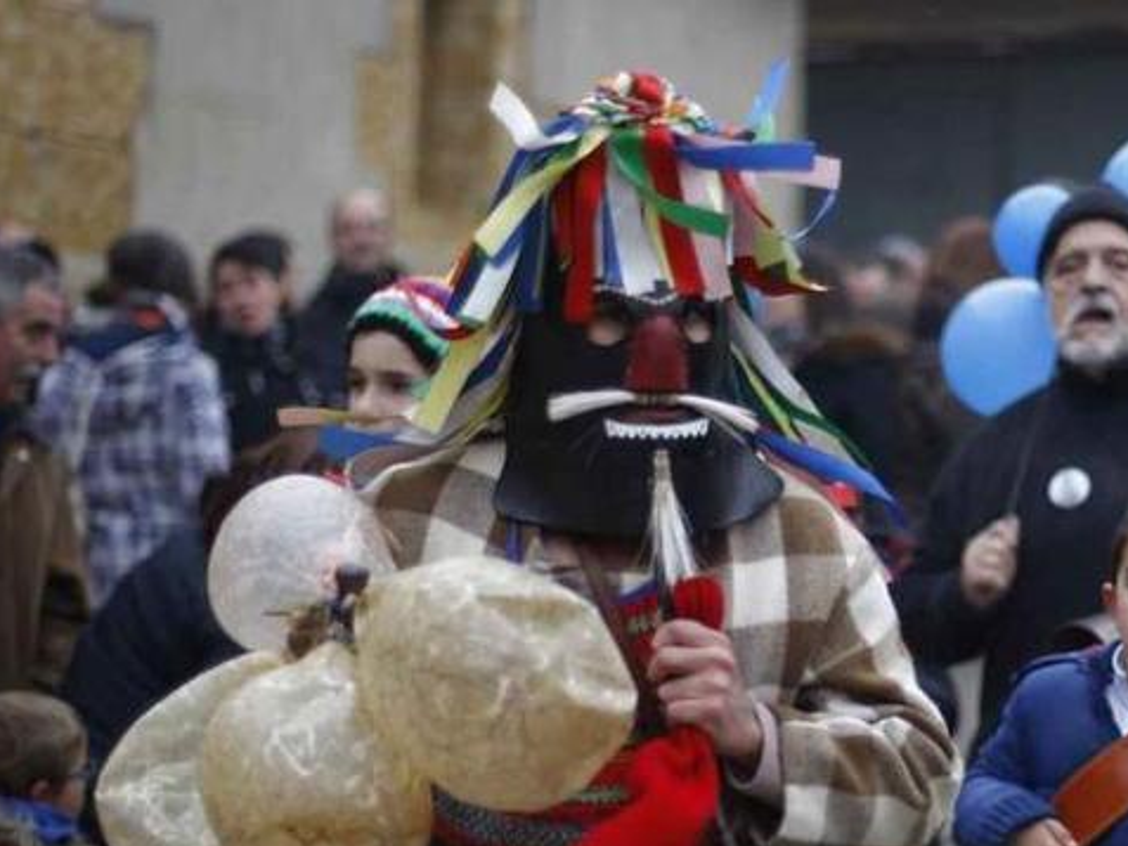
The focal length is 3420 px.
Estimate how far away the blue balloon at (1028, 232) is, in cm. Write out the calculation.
Edges: (1051, 180), (1009, 276)
True size: about 22.7 cm
Size in pixels = sqrt((1051 - 1009)^2 + (276 - 180)^2) = 105 px
Distance from the camera = focal length * true size / size in pixels = 3420 * 22.7 / 105 = 739.4 cm
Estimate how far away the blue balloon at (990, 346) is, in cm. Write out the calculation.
Edges: (996, 278), (996, 415)
True size: about 29.1 cm
Size in pixels = 415 - 278 = 137 px
Distance from the camera = focal length * true size / size in pixels = 3420 * 29.1 / 137 = 726.4 cm
